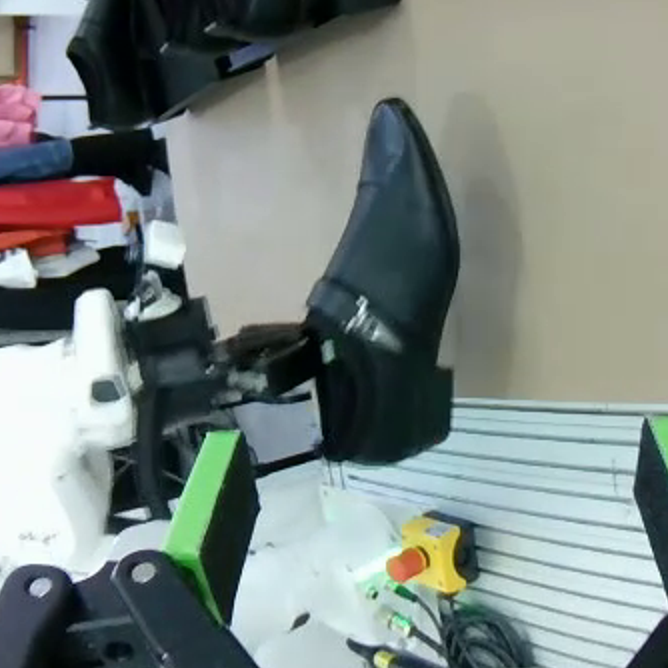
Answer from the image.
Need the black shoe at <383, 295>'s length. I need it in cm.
26.6 centimetres

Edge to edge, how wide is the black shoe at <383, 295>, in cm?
9.6 centimetres

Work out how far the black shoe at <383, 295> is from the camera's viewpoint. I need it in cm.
51.4 centimetres

